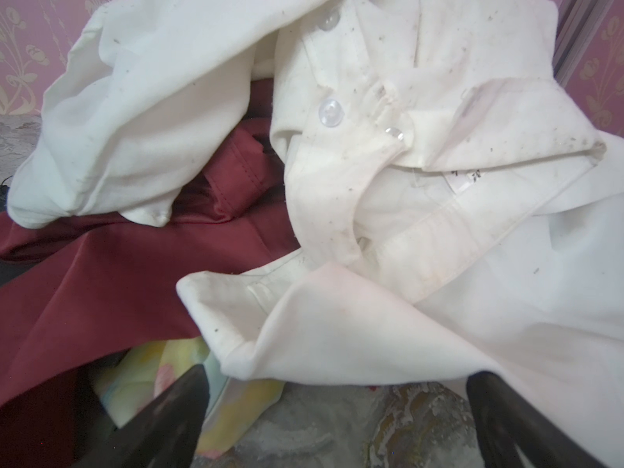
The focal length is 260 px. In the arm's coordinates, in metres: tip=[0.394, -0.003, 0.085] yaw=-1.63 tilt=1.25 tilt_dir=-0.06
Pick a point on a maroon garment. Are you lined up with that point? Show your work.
Maroon garment: pixel (93, 303)
Spot straight below the gripper: (332, 424)
Offset right in the image ≈ -0.102 m
Offset up in the image ≈ 0.027 m
Image right, in the arm's axes = (cos(yaw), sin(yaw)) = (cos(-1.63), sin(-1.63)) = (-0.059, -0.998)
Image up, in the arm's axes = (-sin(yaw), cos(yaw)) = (0.998, -0.059)
Move = offset right × image right + offset up × image up = -0.102 × (-0.059, -0.998) + 0.027 × (0.998, -0.059) = (0.033, 0.100) m
Goal = tip + move = (0.394, -0.003) + (0.033, 0.100) = (0.427, 0.097) m
Distance to move = √(0.033² + 0.100²) = 0.105 m
Lined up (within 0.02 m)? 0.105 ≥ 0.02, so no
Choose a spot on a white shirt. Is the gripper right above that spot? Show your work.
White shirt: pixel (433, 121)
Spot straight below the gripper: (332, 424)
Offset right in the image ≈ 0.054 m
Offset up in the image ≈ 0.105 m
Image right, in the arm's axes = (cos(yaw), sin(yaw)) = (cos(-1.63), sin(-1.63)) = (-0.059, -0.998)
Image up, in the arm's axes = (-sin(yaw), cos(yaw)) = (0.998, -0.059)
Move = offset right × image right + offset up × image up = 0.054 × (-0.059, -0.998) + 0.105 × (0.998, -0.059) = (0.102, -0.060) m
Goal = tip + move = (0.394, -0.003) + (0.102, -0.060) = (0.496, -0.063) m
Distance to move = √(0.102² + (-0.060)²) = 0.118 m
Lined up (within 0.02 m)? 0.118 ≥ 0.02, so no
